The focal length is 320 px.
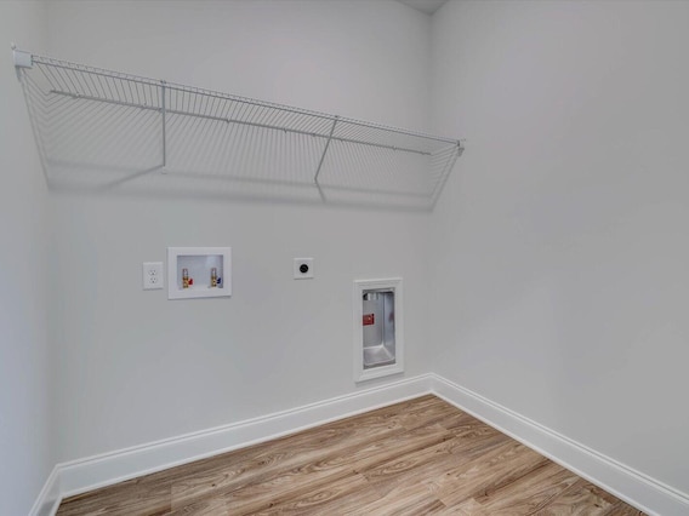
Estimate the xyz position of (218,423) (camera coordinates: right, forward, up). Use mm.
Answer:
(-647, 1683, -854)

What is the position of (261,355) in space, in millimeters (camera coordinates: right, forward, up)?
(-451, 1770, -530)

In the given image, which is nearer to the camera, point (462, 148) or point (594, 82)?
point (594, 82)

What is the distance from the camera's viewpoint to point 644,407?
1280 millimetres

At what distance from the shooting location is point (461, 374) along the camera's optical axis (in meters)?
2.12

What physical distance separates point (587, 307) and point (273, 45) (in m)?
2.05

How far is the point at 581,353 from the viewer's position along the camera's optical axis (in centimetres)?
148

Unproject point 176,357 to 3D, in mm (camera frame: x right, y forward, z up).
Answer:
(-810, 1577, -482)

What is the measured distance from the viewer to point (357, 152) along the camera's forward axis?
2.02 meters

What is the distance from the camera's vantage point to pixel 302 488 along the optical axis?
1.43 metres

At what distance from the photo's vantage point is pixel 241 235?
1704mm

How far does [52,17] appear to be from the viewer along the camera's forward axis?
1338 millimetres

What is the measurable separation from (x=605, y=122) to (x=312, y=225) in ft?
4.78

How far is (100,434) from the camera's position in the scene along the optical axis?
1456 mm

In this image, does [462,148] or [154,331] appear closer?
[154,331]

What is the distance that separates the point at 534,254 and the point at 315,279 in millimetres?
1186

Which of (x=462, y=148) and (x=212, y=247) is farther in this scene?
(x=462, y=148)

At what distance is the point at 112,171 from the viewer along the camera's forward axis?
4.76ft

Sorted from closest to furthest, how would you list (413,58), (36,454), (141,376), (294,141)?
1. (36,454)
2. (141,376)
3. (294,141)
4. (413,58)

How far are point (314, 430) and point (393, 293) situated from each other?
3.15ft

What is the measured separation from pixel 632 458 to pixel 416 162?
188 centimetres

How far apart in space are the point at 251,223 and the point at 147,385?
2.99 ft

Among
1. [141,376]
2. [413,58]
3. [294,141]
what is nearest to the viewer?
[141,376]
